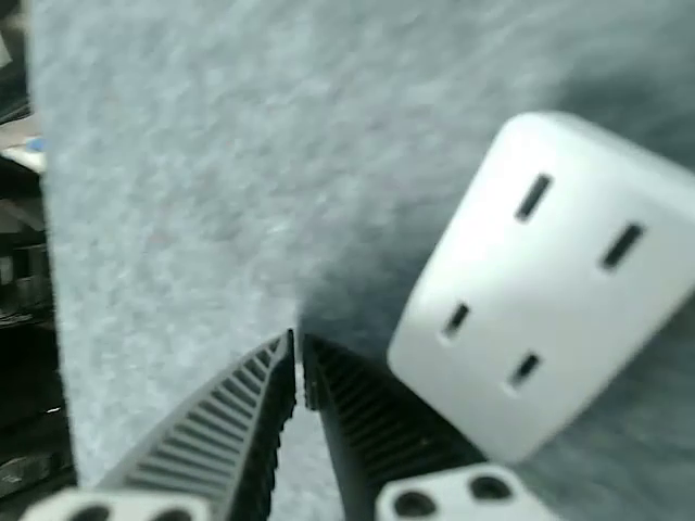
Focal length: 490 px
Query: How far away from the viewer does point <180, 391> sit? In centimetres, please.
Result: 18.5 cm
Query: When you look at this photo, can you tell me which of the two, point <629, 296> or point <214, 188>, is positioned farther away from the camera that took it?
Result: point <214, 188>
Query: How much further from the lens than point <657, 175> is point <323, 243>? In centimetres, please.
Result: 6.1 cm
